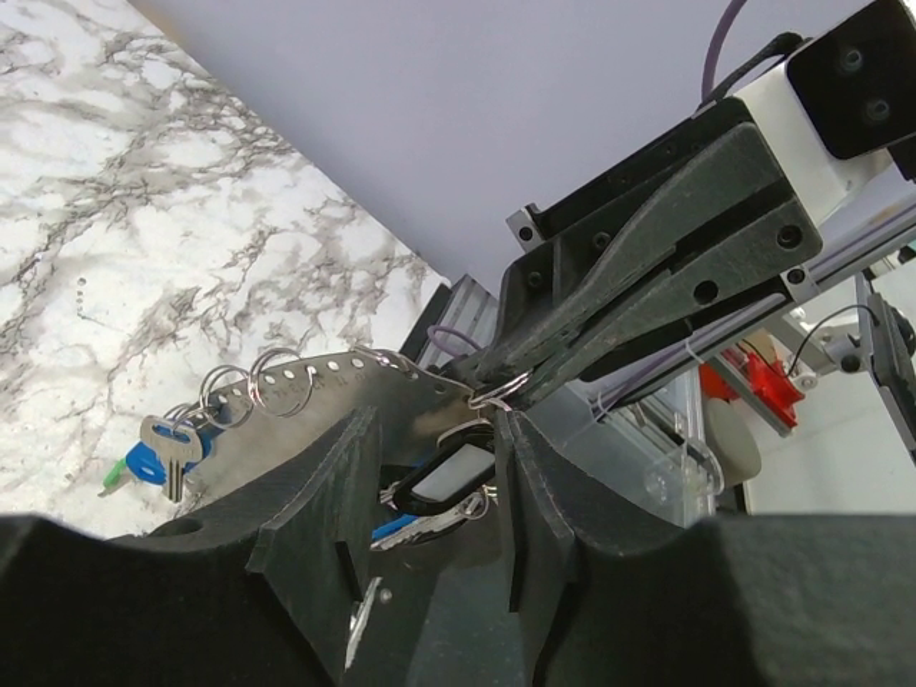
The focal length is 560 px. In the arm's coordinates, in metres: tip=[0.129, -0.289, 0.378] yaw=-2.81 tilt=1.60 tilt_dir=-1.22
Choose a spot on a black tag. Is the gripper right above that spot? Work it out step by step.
Black tag: pixel (451, 470)
Where the gripper would land: (116, 673)
Error right in the picture ≈ 0.019 m
Error up in the picture ≈ 0.001 m
Picture right, in the arm's axes = (cos(yaw), sin(yaw)) = (cos(-2.81), sin(-2.81)) = (-0.946, -0.326)
Picture up, in the arm's axes = (-sin(yaw), cos(yaw)) = (0.326, -0.946)
Move = error right × picture right + error up × picture up = 0.019 × (-0.946, -0.326) + 0.001 × (0.326, -0.946) = (-0.018, -0.007) m
Goal = tip + move = (0.129, -0.289) + (-0.018, -0.007) = (0.111, -0.296) m
Distance to move = √((-0.018)² + (-0.007)²) = 0.019 m
Lined up (within 0.02 m)? 0.019 < 0.02, so yes
